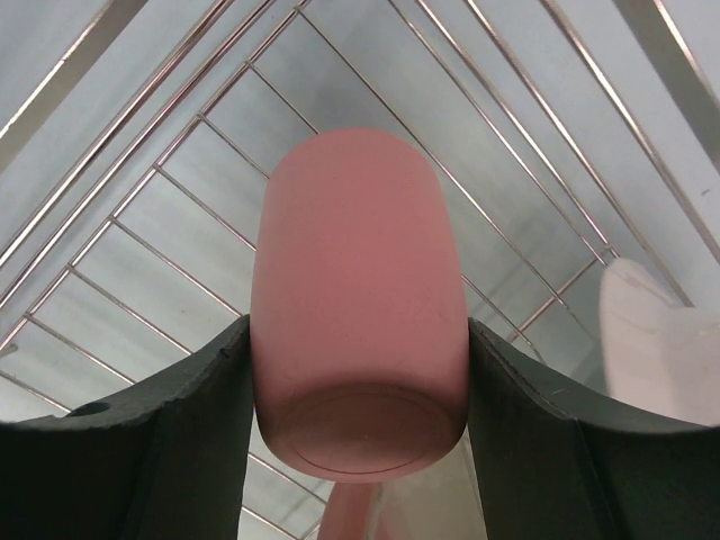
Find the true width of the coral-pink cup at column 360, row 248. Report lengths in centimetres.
I'd estimate 6.0 cm.

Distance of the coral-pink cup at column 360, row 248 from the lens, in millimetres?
About 117 mm.

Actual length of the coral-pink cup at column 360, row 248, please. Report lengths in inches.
4.3 in, roughly.

